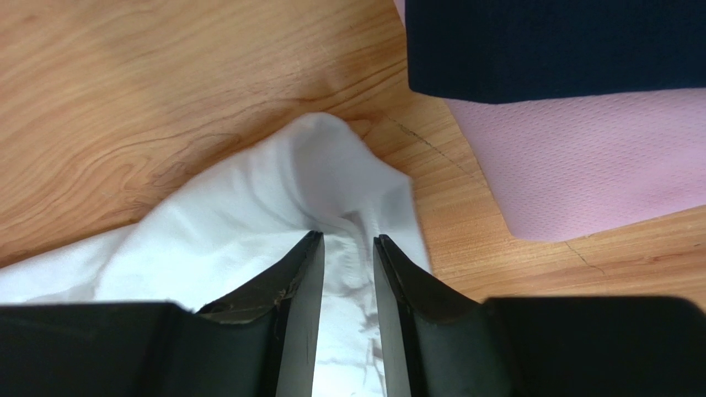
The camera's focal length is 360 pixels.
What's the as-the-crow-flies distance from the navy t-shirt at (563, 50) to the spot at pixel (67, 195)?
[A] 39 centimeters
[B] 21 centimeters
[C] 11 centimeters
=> B
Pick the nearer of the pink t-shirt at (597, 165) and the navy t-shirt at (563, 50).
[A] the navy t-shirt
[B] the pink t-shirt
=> A
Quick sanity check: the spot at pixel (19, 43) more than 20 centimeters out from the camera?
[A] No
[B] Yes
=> A
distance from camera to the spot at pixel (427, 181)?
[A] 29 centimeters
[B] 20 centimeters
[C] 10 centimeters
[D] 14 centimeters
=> D
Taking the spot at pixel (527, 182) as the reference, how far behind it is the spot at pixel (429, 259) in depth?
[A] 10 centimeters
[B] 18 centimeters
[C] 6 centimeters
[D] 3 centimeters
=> C
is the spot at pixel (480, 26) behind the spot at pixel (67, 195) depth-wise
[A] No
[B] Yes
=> A
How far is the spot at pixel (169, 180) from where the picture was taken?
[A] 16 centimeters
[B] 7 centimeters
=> A
